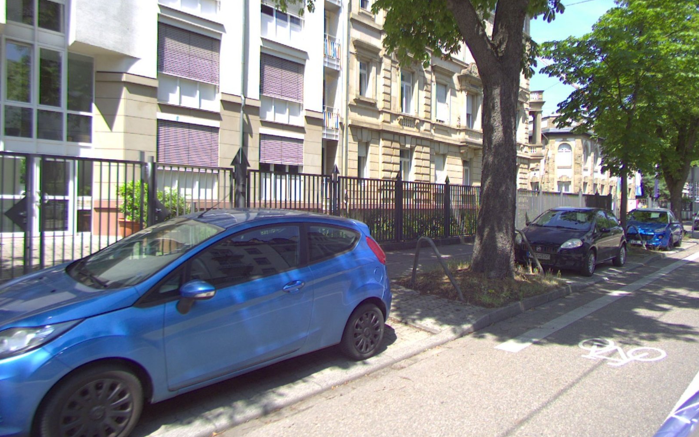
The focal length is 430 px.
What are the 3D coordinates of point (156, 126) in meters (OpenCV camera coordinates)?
(-6.07, -2.77, 13.24)

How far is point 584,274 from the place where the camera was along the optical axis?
9.65 m

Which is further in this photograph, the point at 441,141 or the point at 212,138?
the point at 441,141

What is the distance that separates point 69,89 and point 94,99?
112 inches

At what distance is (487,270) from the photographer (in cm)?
766

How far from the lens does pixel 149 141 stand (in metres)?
13.1

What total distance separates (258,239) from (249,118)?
11.9 meters

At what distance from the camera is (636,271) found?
1034 cm

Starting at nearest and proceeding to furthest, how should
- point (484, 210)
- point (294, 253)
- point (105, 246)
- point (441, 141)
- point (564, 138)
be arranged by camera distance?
point (105, 246) < point (294, 253) < point (484, 210) < point (441, 141) < point (564, 138)

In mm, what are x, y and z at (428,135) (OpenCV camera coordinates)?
(4198, -4271, 22862)

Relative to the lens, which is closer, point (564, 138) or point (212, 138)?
point (212, 138)

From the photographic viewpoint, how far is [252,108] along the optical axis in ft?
51.3

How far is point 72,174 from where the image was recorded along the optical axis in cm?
1221

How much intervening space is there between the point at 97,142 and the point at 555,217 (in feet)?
43.5

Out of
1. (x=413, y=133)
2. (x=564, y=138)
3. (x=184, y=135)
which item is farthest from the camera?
(x=564, y=138)

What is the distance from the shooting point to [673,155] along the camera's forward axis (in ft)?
67.5

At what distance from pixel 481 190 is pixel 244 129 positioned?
33.3ft

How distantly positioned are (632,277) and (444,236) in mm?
5762

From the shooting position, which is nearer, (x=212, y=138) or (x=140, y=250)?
(x=140, y=250)

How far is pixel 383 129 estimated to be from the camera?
2059 cm

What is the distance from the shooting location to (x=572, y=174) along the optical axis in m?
40.6

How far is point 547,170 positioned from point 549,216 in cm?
3285

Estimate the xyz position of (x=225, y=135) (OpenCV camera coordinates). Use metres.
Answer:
(-4.34, -2.82, 14.89)
